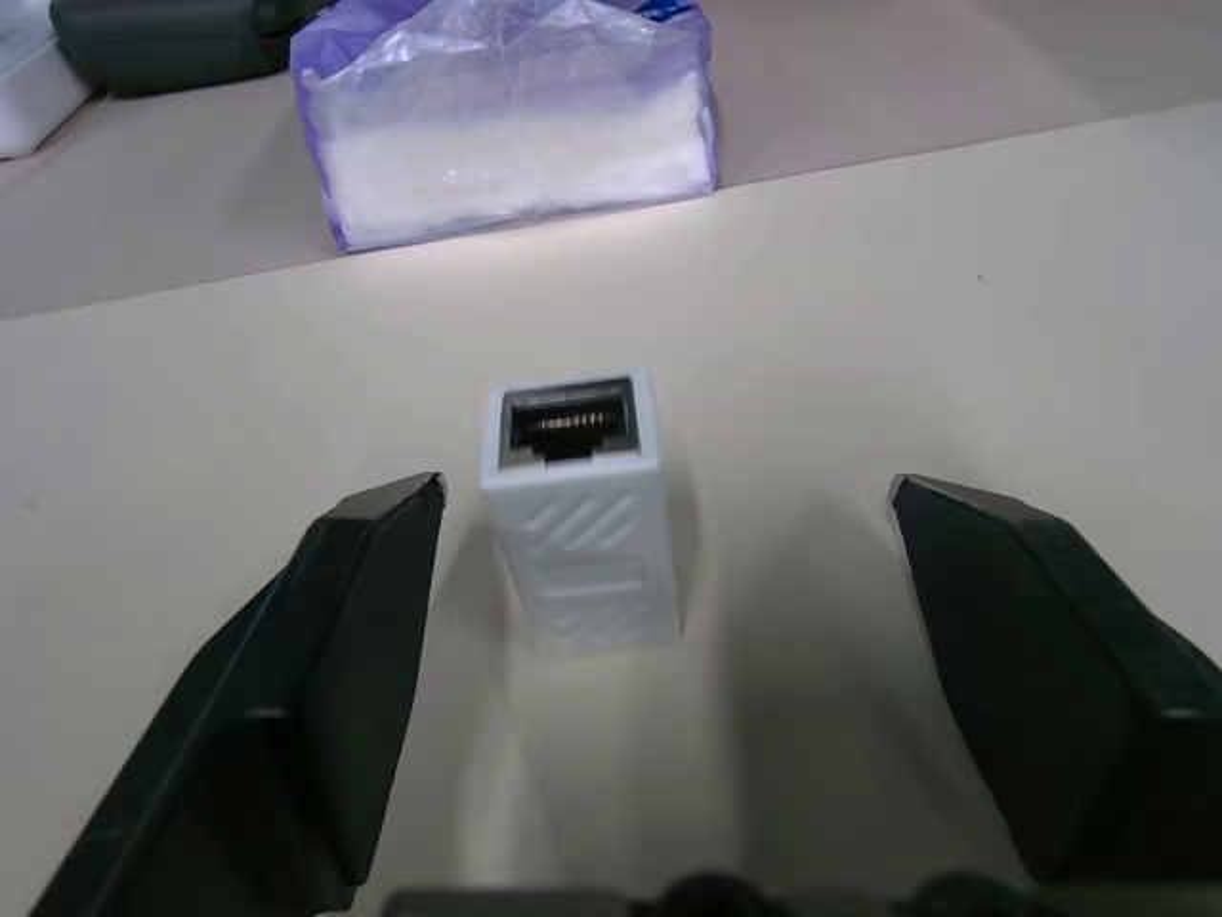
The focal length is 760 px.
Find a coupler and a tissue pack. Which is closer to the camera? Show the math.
Coupler: at (579, 507), depth: about 8.4 cm
Tissue pack: at (506, 115), depth: about 15.2 cm
Comparison: 8.4 < 15.2
Answer: coupler
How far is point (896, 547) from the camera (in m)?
0.097
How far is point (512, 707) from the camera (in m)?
0.093
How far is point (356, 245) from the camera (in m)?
0.176
